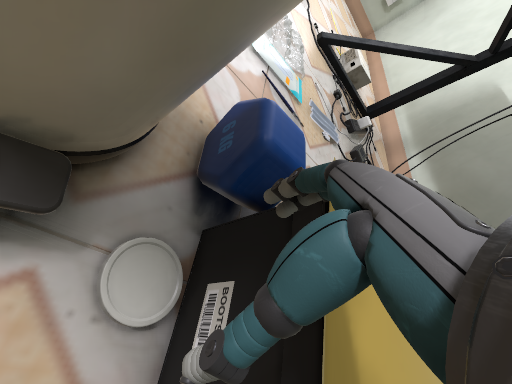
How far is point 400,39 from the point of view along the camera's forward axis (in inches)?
80.09

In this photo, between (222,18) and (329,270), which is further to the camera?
(222,18)

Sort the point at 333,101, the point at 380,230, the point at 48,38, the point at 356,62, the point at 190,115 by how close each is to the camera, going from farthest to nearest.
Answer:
the point at 356,62
the point at 333,101
the point at 190,115
the point at 48,38
the point at 380,230

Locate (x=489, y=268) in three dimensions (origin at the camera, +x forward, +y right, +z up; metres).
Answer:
(0.042, 0.038, -0.012)

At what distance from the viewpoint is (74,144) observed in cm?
21.2

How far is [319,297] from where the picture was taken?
7.6cm

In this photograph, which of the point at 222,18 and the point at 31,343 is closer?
the point at 222,18

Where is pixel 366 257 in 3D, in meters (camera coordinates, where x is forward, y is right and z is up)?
(0.069, 0.029, -0.017)

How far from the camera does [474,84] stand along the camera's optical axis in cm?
141.1

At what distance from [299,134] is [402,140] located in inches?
57.00

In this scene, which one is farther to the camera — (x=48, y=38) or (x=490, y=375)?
(x=48, y=38)

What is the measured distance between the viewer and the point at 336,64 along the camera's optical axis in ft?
3.685

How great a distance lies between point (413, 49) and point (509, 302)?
1317 mm

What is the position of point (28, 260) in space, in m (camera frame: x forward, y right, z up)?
(0.201, -0.177, -0.053)

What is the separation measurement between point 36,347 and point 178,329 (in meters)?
0.114

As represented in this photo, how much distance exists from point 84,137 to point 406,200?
0.746ft

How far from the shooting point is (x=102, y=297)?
224 mm

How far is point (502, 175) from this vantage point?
43.37 inches

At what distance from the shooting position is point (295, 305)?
7.9 centimetres

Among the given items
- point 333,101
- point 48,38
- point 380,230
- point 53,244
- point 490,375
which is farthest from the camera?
point 333,101

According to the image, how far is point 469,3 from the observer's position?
5.750 ft

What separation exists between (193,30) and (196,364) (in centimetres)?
15.2

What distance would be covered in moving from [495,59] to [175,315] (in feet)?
4.679
